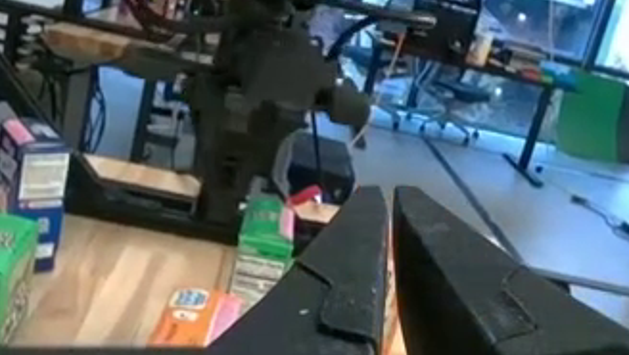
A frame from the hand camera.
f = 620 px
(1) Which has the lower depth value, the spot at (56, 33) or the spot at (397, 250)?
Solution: The spot at (397, 250).
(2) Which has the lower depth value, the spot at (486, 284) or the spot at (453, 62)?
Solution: The spot at (486, 284).
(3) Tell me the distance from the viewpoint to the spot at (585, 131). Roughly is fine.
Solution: 4.6 m.
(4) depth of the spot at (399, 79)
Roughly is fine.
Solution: 4.5 m.
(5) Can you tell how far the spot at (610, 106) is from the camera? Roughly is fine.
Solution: 4.5 m.
